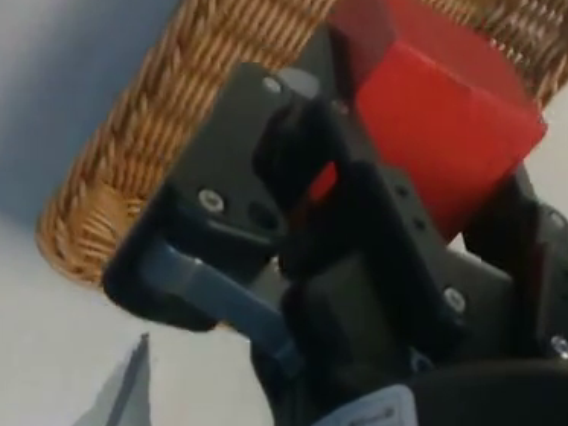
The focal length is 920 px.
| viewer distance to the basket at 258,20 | 17 in |
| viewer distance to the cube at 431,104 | 8 in |
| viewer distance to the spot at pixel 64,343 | 21 in |
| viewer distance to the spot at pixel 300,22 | 17 in |
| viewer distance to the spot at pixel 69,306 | 20 in |
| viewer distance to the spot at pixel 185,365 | 23 in |
